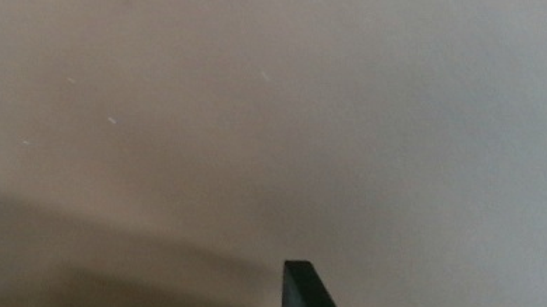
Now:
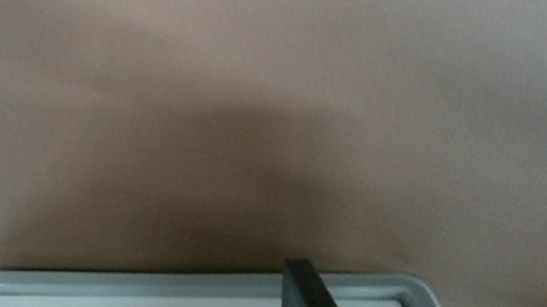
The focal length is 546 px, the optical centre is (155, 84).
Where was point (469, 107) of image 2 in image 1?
[352, 304]
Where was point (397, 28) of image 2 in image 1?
[326, 253]
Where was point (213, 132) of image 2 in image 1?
[180, 275]
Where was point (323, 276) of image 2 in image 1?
out of view
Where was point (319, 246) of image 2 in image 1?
out of view
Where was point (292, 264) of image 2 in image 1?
on the gripper
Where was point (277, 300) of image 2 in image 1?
out of view
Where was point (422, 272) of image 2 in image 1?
out of view
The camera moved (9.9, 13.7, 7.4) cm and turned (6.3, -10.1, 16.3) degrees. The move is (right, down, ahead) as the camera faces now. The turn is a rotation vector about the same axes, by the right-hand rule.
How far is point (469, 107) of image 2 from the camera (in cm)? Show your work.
Same point in image 1: (352, 304)
Lens distortion: small
Without the rotation = (352, 304) rotated by (-6.3, 10.1, -16.3) degrees = (556, 312)
Shift in y = 312 − 107 = 205 px
Pixels from centre = 312 − 84 = 228 px
Depth = (focal length × move down − pixels from centre × move ahead) / shift = (546 × 13.7 − 228 × 7.4) / 205 = (7480.2 − 1687.2) / 205 = 5793 / 205 = 28.3 cm
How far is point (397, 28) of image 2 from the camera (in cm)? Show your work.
Same point in image 1: (326, 253)
Lens distortion: small
Without the rotation = (326, 253) rotated by (-6.3, 10.1, -16.3) degrees = (504, 261)
Shift in y = 261 − 28 = 233 px
Pixels from centre = 261 − 84 = 177 px
Depth = (focal length × move down − pixels from centre × move ahead) / shift = (546 × 13.7 − 177 × 7.4) / 233 = (7480.2 − 1309.8) / 233 = 6170.4 / 233 = 26.5 cm
